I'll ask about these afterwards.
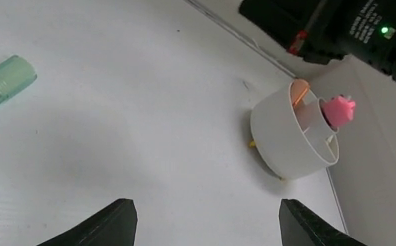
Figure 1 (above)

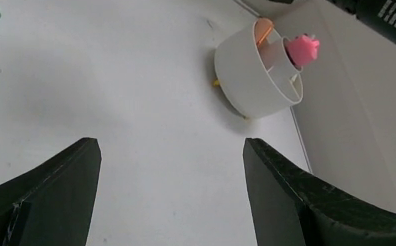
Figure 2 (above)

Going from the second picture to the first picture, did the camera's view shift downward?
no
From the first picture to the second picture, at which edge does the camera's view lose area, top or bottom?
top
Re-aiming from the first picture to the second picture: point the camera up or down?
down
